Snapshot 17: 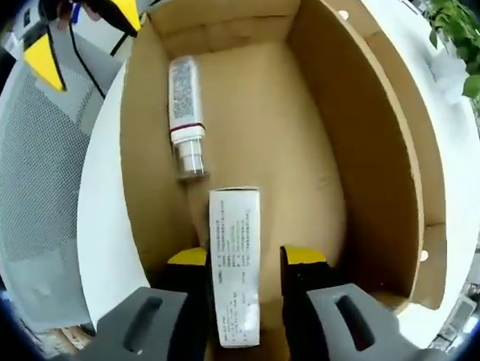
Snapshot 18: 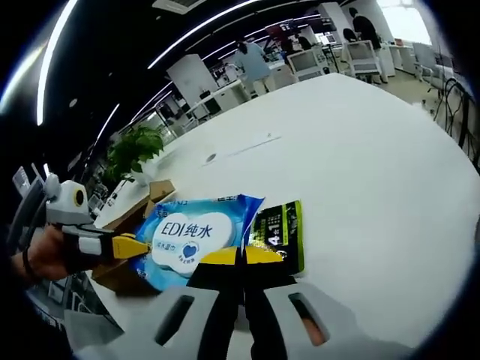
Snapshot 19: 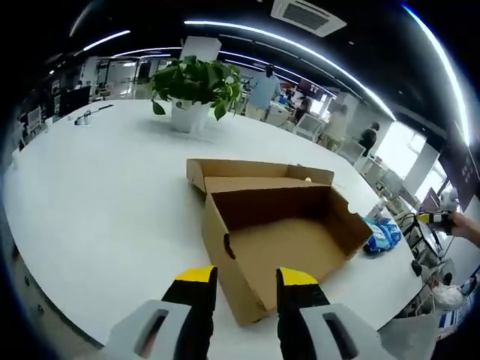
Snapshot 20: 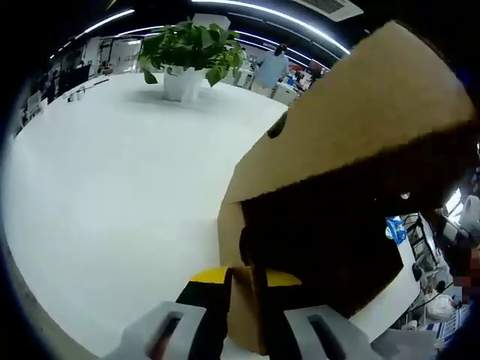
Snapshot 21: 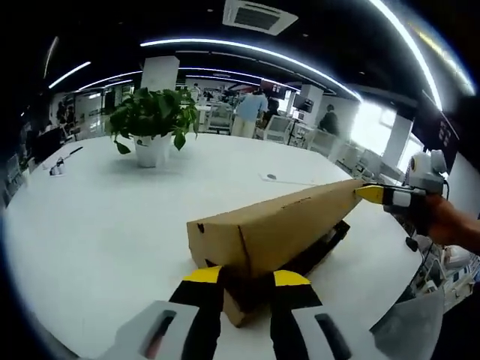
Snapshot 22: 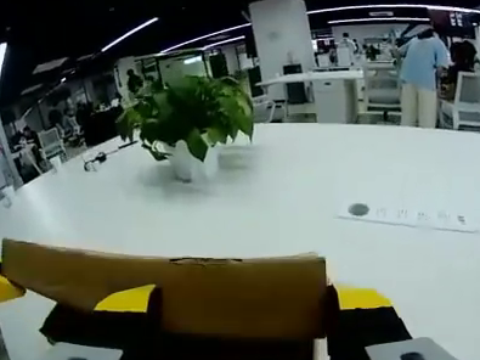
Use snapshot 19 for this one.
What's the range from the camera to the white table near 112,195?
about 0.227 metres
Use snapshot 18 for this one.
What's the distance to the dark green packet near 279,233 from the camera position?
about 0.213 metres
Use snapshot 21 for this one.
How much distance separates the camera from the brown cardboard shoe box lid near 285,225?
about 0.113 metres
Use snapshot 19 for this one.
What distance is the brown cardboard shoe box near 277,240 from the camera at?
about 0.279 metres
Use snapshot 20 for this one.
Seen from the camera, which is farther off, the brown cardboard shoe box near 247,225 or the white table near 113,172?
the white table
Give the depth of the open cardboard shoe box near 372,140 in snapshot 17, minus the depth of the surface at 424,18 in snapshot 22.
-3.602 metres
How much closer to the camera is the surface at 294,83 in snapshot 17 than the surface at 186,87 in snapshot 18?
4.559 metres
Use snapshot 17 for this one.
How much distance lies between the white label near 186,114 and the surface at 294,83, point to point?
about 0.117 metres
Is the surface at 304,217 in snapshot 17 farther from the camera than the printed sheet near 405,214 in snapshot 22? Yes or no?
no
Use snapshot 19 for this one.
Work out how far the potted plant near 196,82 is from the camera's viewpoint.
about 0.359 metres
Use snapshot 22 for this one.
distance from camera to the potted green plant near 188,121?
about 0.587 metres
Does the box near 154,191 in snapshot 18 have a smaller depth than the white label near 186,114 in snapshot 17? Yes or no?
no
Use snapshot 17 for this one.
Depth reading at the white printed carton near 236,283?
about 0.088 metres
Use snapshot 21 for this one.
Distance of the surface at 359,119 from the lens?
about 3.548 metres
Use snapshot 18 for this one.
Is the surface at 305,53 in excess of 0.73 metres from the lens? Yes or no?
yes
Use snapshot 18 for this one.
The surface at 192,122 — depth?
about 4.088 metres
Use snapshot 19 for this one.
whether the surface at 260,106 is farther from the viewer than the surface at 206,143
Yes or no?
yes
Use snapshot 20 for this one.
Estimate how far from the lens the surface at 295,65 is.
about 4.196 metres
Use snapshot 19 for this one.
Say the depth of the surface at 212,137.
about 0.546 metres
